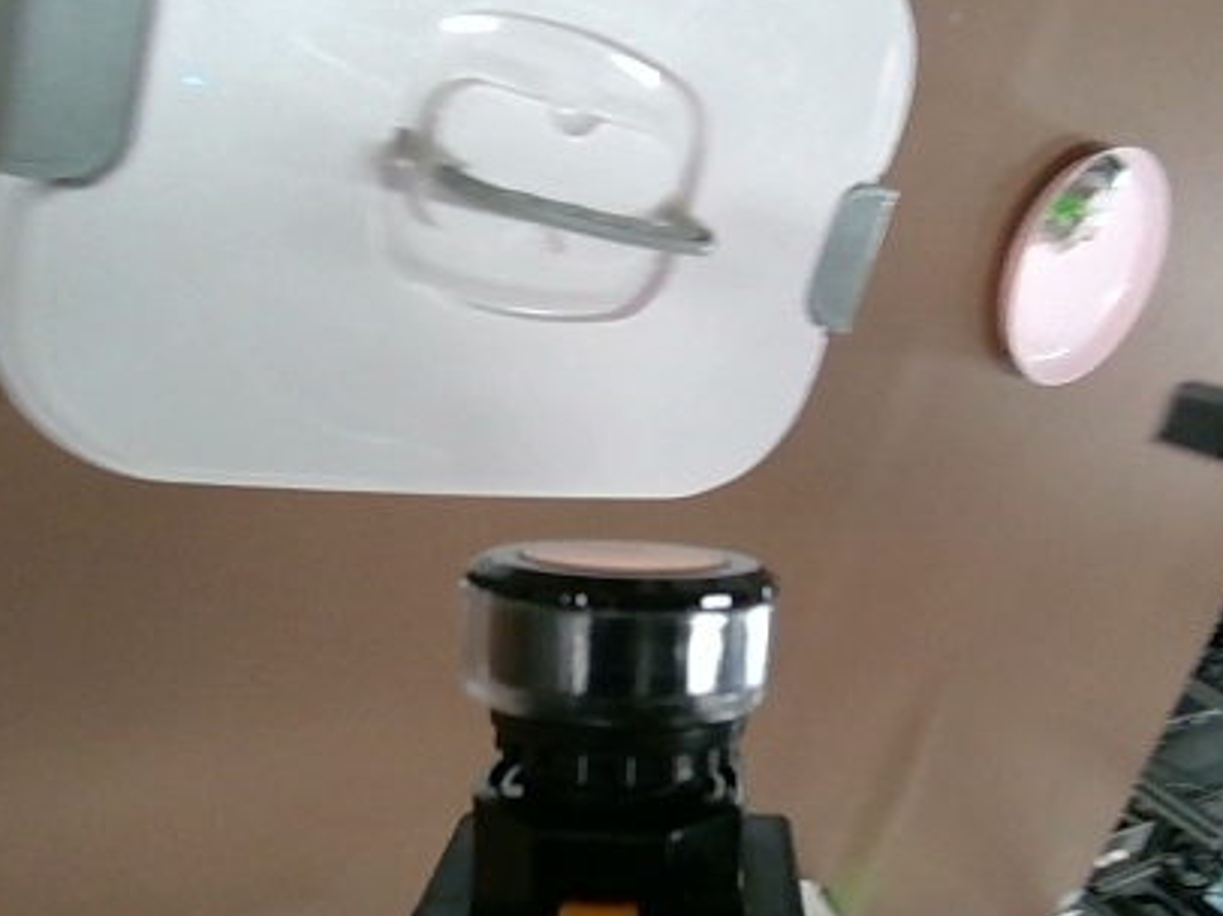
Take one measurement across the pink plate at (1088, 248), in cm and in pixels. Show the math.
Physical size ≈ 17.9 cm
Edge pixels: (1039, 381), (1126, 149)
Size in the image = √((1126 - 1039)² + (381 - 149)²) = 248 px
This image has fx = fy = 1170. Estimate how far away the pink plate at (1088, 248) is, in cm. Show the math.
Distance = focal length × physical size / size in the image = 1170 × 17.9 / 248 = 84.4 cm
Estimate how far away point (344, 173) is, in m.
0.35
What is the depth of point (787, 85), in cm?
43.9
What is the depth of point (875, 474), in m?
0.84
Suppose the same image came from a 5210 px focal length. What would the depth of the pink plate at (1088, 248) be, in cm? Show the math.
Distance = focal length × physical size / size in the image = 5210 × 17.9 / 248 = 376.0 cm
